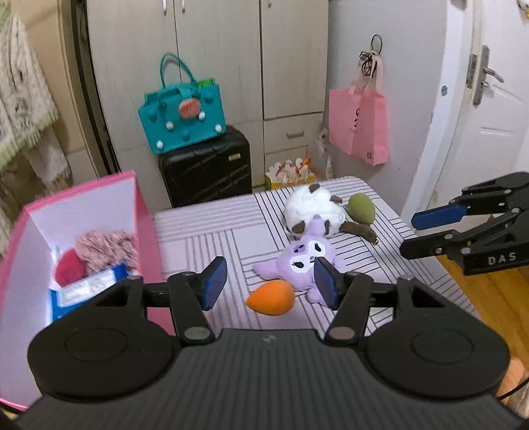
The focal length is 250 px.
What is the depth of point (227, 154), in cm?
92.0
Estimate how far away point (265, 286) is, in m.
0.261
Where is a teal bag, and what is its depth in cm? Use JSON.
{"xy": [181, 115], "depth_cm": 77.9}
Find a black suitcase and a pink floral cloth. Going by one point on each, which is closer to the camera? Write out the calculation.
Black suitcase: at (214, 169), depth ≈ 92.7 cm
Pink floral cloth: at (103, 251), depth ≈ 29.3 cm
Comparison: 29.3 < 92.7
Closer to the camera: pink floral cloth
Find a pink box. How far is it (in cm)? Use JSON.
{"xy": [111, 203], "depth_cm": 30.9}
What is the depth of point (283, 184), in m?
1.265
